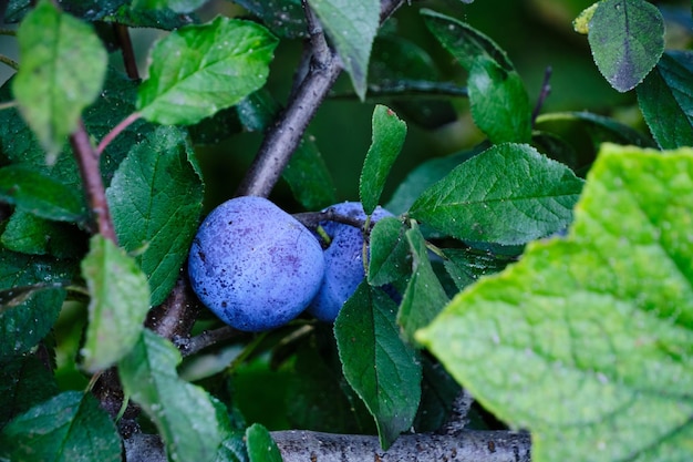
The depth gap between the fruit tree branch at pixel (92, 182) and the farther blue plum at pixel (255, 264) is 2.3 inches.
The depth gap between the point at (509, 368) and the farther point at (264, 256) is 3.0 inches.
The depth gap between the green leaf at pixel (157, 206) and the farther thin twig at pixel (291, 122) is 1.8 inches.
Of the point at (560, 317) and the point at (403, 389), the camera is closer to the point at (560, 317).
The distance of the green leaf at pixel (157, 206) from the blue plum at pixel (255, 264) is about 1.1 inches.
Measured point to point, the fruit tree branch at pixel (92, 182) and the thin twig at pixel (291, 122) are 4.0 inches apart.
